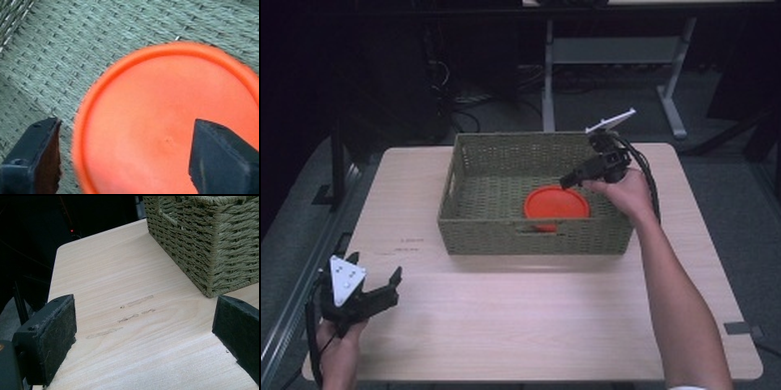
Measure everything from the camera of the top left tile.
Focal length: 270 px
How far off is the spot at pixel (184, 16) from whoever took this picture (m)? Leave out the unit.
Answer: 0.250
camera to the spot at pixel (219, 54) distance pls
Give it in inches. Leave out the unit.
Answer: 7.8
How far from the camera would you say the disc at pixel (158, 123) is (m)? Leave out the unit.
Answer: 0.209
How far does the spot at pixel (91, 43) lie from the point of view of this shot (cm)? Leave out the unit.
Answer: 27.8
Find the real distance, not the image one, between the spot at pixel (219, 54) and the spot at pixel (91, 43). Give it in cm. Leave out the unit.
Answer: 13.1
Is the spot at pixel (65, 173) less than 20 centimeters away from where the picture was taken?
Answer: No
